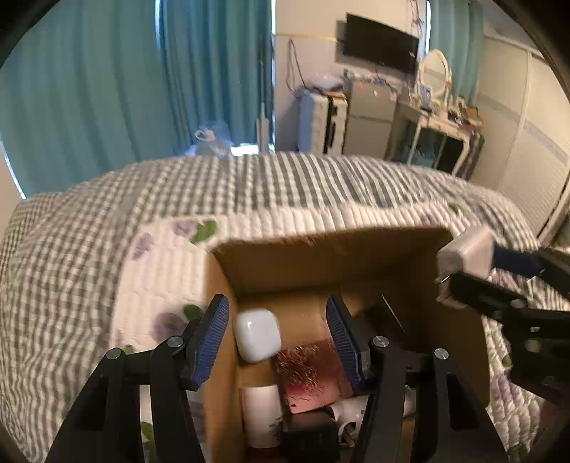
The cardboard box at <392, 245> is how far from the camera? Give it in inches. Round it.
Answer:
approx. 7 in
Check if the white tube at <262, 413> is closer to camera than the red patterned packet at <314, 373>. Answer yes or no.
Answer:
yes
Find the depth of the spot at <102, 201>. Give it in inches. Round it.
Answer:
approx. 11 in
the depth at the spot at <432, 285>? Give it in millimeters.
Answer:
approx. 189 mm
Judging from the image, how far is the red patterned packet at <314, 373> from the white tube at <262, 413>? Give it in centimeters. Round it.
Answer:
approx. 7 cm
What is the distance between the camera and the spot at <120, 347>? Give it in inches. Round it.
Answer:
approx. 6 in
